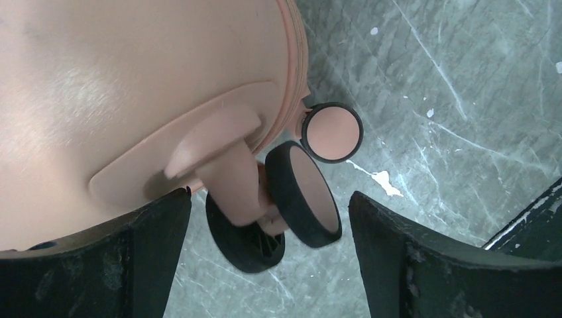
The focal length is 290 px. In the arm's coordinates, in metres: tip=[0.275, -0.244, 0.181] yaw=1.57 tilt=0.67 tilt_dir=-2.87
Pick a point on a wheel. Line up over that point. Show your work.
Wheel: pixel (297, 185)
Going straight down, the gripper lands at: (268, 194)
Error right in the image: about 0.018 m
Error up in the image: about 0.013 m
Image right, in the arm's axes = (cos(yaw), sin(yaw)) = (cos(1.57), sin(1.57)) = (0.001, 1.000)
Image up, in the arm's axes = (-sin(yaw), cos(yaw)) = (-1.000, 0.001)
Move = error right * image right + error up * image up = 0.018 * (0.001, 1.000) + 0.013 * (-1.000, 0.001) = (-0.013, 0.018) m
Goal = tip + move = (0.275, -0.244) + (-0.013, 0.018) = (0.262, -0.226) m
Length of the move = sqrt((-0.013)^2 + 0.018^2) = 0.022 m
Lined up before the move (within 0.02 m)? 0.022 >= 0.02, so no
